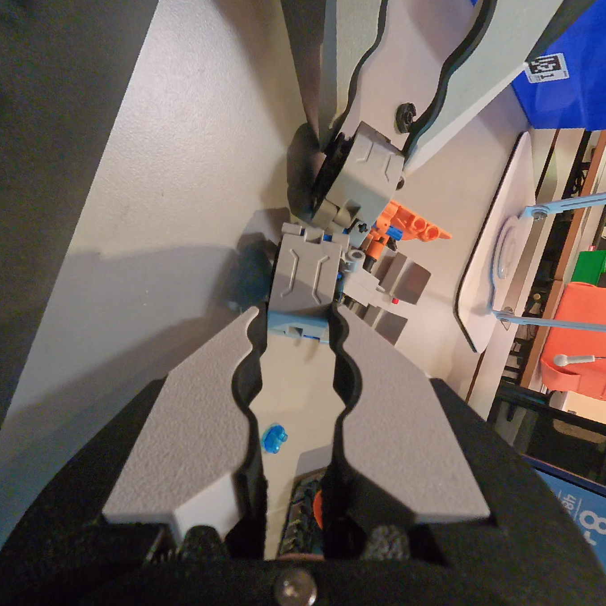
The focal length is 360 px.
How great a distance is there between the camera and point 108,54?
0.10 meters

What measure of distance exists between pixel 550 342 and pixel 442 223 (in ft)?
5.10

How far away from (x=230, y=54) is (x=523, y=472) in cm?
16.0

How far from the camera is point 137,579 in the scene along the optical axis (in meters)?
0.05

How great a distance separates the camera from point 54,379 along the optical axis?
11.2cm

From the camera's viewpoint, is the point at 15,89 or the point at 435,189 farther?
the point at 435,189

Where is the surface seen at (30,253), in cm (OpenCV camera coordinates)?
(-6.8, -1.2, 9.1)

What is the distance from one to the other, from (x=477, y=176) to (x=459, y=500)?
35.0 cm

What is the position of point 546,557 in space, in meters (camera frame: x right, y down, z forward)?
(0.039, 0.041, 0.053)

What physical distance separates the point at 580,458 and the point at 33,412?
1.50 meters

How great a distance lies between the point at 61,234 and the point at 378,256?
138mm

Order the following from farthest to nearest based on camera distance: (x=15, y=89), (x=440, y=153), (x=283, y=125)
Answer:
(x=440, y=153), (x=283, y=125), (x=15, y=89)

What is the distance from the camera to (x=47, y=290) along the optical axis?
97 millimetres

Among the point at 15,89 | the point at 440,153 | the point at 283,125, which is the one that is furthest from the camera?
the point at 440,153

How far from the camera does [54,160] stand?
0.302 ft

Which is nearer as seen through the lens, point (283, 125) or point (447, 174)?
point (283, 125)

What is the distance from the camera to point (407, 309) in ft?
0.96

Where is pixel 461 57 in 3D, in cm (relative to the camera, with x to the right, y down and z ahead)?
(5.8, -8.7, 14.2)

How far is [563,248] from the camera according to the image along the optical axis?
5.260 ft

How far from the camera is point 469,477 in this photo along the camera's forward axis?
0.217 feet

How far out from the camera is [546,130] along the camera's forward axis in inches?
19.46

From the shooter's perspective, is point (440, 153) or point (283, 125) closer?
point (283, 125)

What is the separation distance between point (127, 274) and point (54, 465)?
0.07 m
